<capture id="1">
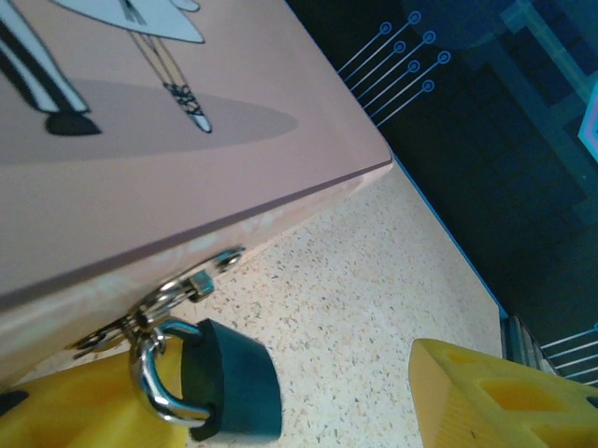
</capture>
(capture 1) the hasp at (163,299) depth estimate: 0.06 metres.
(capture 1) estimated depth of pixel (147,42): 0.06 metres.
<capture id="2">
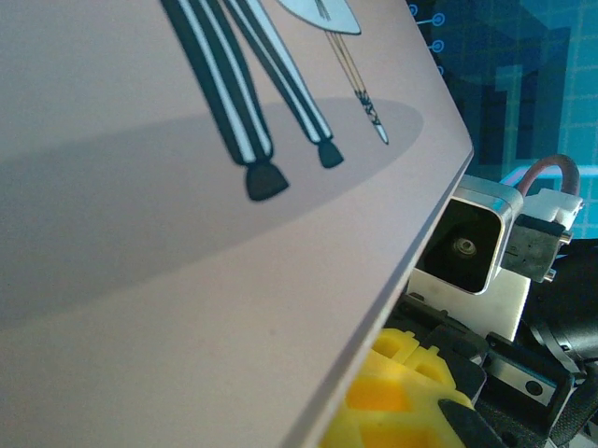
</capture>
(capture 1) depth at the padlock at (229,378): 0.07 metres.
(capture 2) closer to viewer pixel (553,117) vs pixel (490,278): Pixel (490,278).
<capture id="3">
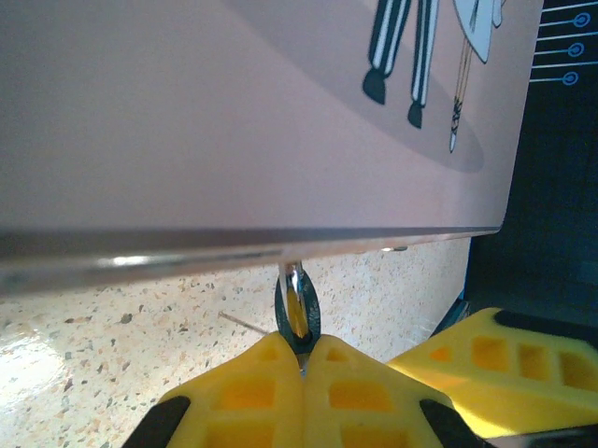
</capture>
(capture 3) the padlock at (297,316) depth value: 0.09 metres.
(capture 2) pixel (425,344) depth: 0.15 metres.
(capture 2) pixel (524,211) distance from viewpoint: 0.14 metres.
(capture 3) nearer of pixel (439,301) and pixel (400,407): Pixel (400,407).
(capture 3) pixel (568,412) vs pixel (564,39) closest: Pixel (568,412).
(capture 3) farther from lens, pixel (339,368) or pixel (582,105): Pixel (582,105).
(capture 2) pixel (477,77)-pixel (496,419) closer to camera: Pixel (496,419).
